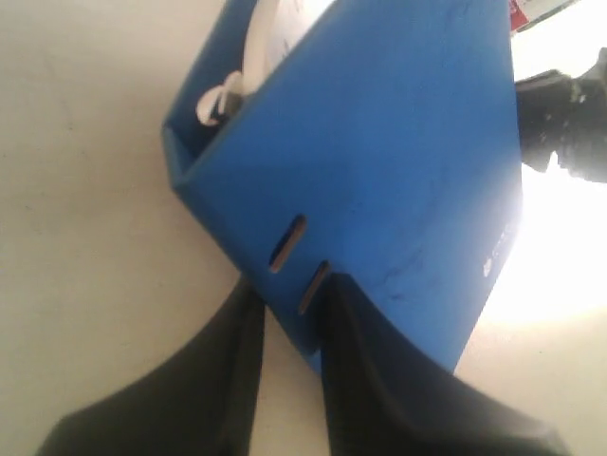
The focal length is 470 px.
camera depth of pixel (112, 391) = 15.6 cm
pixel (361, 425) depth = 5.6 cm
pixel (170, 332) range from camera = 17.7 cm
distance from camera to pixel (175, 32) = 24.1 cm
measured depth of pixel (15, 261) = 15.2 cm
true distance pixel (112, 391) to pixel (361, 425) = 12.7 cm
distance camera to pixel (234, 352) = 8.1 cm
